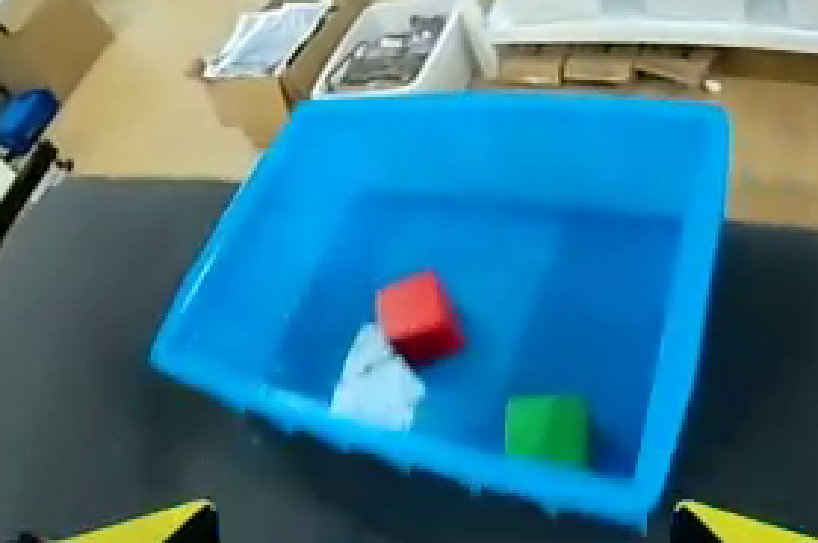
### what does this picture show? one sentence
A blue plastic bin on a dark surface holds a red cube, a green cube and a crumpled whitish item, with boxes and a white tub in the background.

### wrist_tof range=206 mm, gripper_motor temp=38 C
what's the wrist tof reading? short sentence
The wrist ToF reads 206 mm.

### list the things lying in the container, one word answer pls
Cubes

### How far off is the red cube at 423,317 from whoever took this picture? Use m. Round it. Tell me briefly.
Roughly 0.27 metres from the viewpoint.

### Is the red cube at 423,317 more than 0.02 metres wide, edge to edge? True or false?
true

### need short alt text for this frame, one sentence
Wrist camera view looking down into a blue bin with a red block, a green block and a pale crumpled item.

